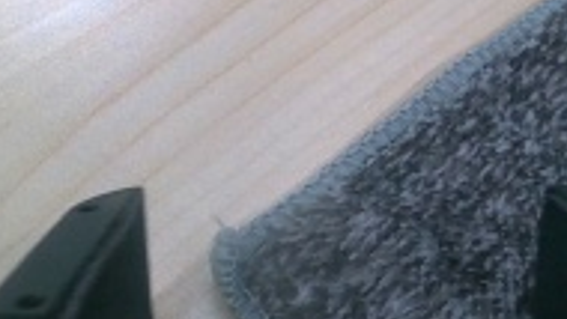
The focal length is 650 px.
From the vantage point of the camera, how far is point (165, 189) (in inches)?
5.16

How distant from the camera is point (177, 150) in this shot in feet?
0.447

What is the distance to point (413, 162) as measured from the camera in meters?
0.133

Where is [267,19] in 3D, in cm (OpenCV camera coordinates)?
(-0.4, -3.3, 15.7)

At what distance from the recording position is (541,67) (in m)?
0.145

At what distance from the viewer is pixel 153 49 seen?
15.0 cm

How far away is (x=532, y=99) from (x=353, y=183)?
0.041 meters

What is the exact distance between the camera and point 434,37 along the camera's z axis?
6.18 inches

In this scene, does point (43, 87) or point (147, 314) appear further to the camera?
point (43, 87)

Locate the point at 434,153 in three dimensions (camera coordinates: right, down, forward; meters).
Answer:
(0.031, -0.001, 0.134)

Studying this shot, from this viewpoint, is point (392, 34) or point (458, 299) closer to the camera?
point (458, 299)

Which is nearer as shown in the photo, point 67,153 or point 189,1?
point 67,153

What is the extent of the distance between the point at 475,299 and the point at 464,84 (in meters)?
0.060

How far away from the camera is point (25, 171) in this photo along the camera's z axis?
0.131 meters

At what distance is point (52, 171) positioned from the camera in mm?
132

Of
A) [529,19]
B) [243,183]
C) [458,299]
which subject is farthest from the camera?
[529,19]

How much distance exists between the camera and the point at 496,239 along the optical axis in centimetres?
10.5

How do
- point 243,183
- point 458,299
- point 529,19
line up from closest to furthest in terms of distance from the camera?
point 458,299
point 243,183
point 529,19

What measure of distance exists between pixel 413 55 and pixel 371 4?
0.059ft

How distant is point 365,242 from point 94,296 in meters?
0.062

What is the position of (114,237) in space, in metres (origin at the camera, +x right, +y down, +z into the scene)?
(-0.022, 0.010, 0.085)

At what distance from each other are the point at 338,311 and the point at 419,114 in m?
0.048

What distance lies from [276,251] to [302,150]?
0.025m
